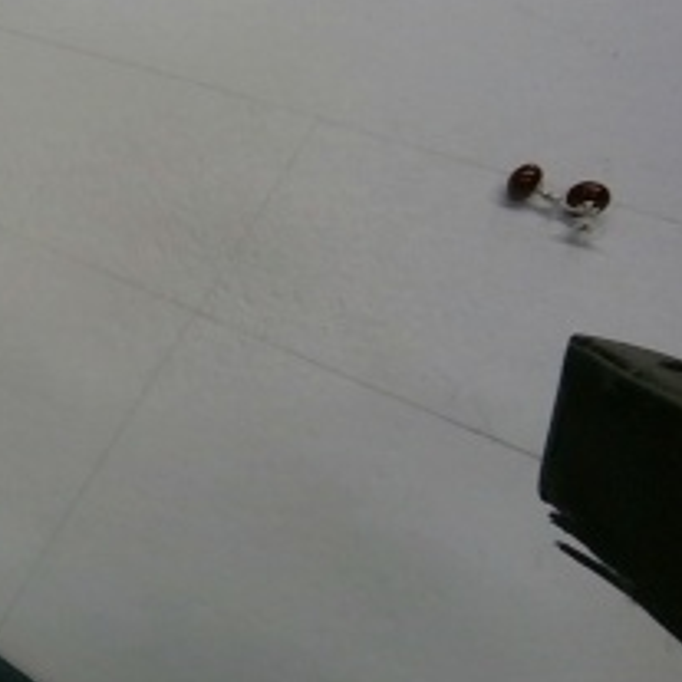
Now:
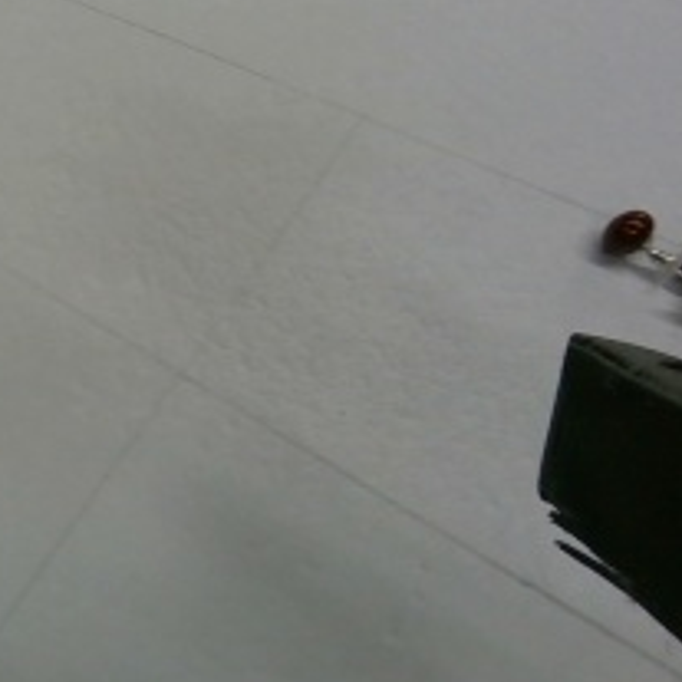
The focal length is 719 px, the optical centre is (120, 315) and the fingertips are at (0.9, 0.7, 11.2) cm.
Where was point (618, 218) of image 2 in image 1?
[515, 171]
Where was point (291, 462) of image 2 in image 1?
[289, 365]
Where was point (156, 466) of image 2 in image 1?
[184, 378]
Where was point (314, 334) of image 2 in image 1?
[297, 275]
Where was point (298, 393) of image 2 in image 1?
[289, 317]
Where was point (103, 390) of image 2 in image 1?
[136, 329]
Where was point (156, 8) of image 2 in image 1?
[148, 52]
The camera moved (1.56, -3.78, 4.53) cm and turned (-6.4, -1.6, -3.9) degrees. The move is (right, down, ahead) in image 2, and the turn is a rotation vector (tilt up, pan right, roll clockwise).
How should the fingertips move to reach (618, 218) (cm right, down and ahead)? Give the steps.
In image 1: (515, 171)
Lens distortion: small
With the camera's turn undone = (515, 171) rotated by (6.4, 1.6, 3.9) degrees = (565, 112)
Shift in y = 112 − 218 = -106 px
Pixels from centre = 112 − 315 = -203 px
Depth = (focal length × move down − pixels from centre × move ahead) ÷ shift = (719 × (-3.78) − (-203) × 4.53) ÷ (-106) = (-2717.82 − (-919.59)) ÷ (-106) = -1798.23 ÷ (-106) = 17.0 cm
Right of the camera = (x − centre x) × depth ÷ focal length = (618 − 120) × 17.0 ÷ 719 = 11.8 cm
Down from the camera = (y − centre y) × depth ÷ focal length = (218 − 315) × 17.0 ÷ 719 = -2.3 cm
Offset = (right, down, depth) − fingertips = (11.8, -2.3, 17.0) − (0.9, 0.7, 11.2) = (10.9, -3.0, 5.8) cm
Between the fingers? no
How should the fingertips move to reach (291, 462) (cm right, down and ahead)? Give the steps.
In image 1: (289, 365)
Lens distortion: small
With the camera's turn undone = (289, 365) rotated by (6.4, 1.6, 3.9) degrees = (309, 297)
Shift in y = 297 − 462 = -165 px
Pixels from centre = 297 − 315 = -18 px
Depth = (focal length × move down − pixels from centre × move ahead) ÷ shift = (719 × (-3.78) − (-18) × 4.53) ÷ (-165) = (-2717.82 − (-81.54)) ÷ (-165) = -2636.28 ÷ (-165) = 16.0 cm
Right of the camera = (x − centre x) × depth ÷ focal length = (291 − 120) × 16.0 ÷ 719 = 3.8 cm
Down from the camera = (y − centre y) × depth ÷ focal length = (462 − 315) × 16.0 ÷ 719 = 3.3 cm
Offset = (right, down, depth) − fingertips = (3.8, 3.3, 16.0) − (0.9, 0.7, 11.2) = (2.9, 2.6, 4.8) cm
Between the fingers? no
